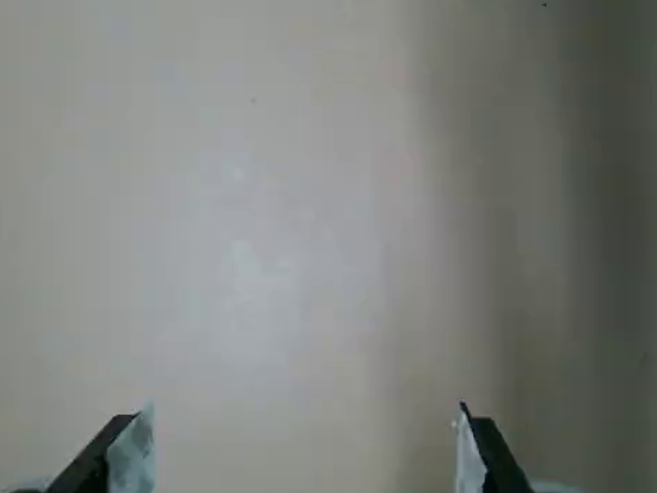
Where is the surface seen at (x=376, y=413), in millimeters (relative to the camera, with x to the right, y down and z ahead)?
(56, 195, 632)

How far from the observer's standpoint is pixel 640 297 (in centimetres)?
58.4

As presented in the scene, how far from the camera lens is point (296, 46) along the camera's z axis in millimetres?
543

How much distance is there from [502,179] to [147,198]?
37.6 cm

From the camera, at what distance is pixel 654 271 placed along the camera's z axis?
22.69 inches

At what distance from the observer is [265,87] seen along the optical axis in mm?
553

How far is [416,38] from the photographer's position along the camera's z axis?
536mm

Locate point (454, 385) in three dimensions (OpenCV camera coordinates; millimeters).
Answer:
(144, 159, 619)

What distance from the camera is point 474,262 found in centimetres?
58.4

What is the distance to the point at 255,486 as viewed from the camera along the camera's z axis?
663 mm

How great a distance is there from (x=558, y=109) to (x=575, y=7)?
9.7cm

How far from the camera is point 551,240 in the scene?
22.62 inches

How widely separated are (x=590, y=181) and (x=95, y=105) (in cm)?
51.9

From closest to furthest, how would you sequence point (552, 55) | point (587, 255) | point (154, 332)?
point (552, 55)
point (587, 255)
point (154, 332)

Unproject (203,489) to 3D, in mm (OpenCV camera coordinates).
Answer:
(-154, 300, 668)

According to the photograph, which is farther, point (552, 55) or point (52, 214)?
point (52, 214)

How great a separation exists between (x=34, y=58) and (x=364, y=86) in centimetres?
34.0

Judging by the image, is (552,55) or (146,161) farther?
(146,161)

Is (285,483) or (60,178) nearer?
(60,178)

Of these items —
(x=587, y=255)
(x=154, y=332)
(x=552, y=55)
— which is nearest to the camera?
(x=552, y=55)

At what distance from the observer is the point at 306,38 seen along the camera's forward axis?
0.54 metres

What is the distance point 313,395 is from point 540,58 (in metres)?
0.44

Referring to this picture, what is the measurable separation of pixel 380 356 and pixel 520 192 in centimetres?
23.5
